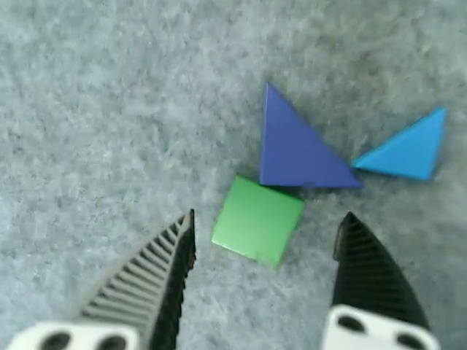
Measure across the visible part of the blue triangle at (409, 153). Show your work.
Physical span ≈ 2.4 cm
Edges: (397, 134), (425, 179)
Apparent span = √((425 − 397)² + (179 − 134)²) = 53 px
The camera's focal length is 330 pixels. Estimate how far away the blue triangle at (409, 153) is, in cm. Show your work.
Distance from the camera = focal length × physical span ÷ apparent span = 330 × 2.4 ÷ 53 = 14.9 cm
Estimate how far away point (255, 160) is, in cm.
16.4
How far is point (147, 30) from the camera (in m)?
0.159
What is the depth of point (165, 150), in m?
0.165
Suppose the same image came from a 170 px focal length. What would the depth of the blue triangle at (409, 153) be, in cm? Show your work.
Distance from the camera = focal length × physical span ÷ apparent span = 170 × 2.4 ÷ 53 = 7.7 cm
